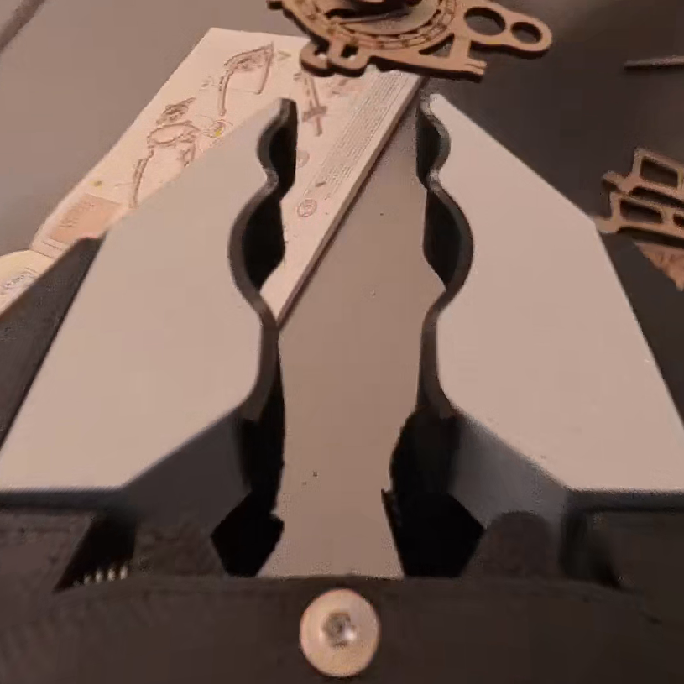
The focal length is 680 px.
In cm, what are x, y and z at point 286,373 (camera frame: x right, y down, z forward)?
(-1.9, 0.8, 24.2)

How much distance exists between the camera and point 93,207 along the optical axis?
311mm

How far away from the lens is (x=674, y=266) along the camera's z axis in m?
0.207

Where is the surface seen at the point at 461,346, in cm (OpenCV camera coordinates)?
(1.4, 0.0, 8.0)

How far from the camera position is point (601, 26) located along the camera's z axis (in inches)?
10.28

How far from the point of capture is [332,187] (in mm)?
268

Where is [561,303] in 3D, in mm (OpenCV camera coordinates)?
(27, -5, 84)

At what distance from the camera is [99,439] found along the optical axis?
0.074 m

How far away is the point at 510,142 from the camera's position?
0.826 feet

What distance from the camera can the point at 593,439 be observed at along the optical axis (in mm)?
72

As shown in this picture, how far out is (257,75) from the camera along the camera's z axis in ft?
1.052

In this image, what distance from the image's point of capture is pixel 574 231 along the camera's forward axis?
0.094 metres
